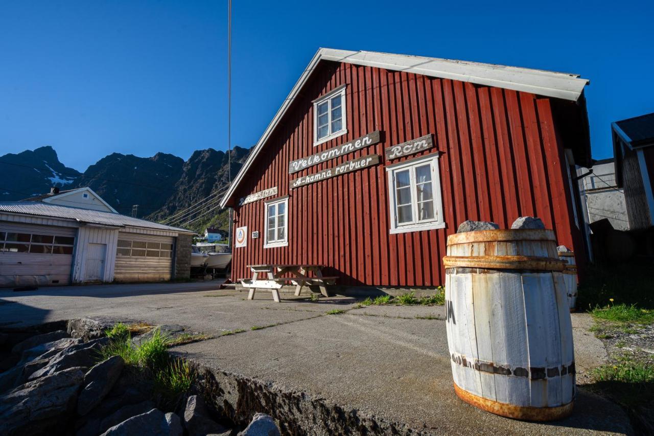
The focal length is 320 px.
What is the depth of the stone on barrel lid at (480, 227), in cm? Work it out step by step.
Opposite edges: (457, 229), (498, 226)
Real size ≈ 23.2 cm
Size in the image = √((498 - 457)² + (229 - 226)²) = 41 px
Distance from the camera = focal length × real size / size in the image = 320 × 23.2 / 41 = 181.1 cm
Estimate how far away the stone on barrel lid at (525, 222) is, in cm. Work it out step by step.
Opposite edges: (511, 225), (544, 225)
Real size ≈ 17.3 cm
Size in the image = 544 - 511 = 33 px
Distance from the camera = focal length × real size / size in the image = 320 × 17.3 / 33 = 167.8 cm
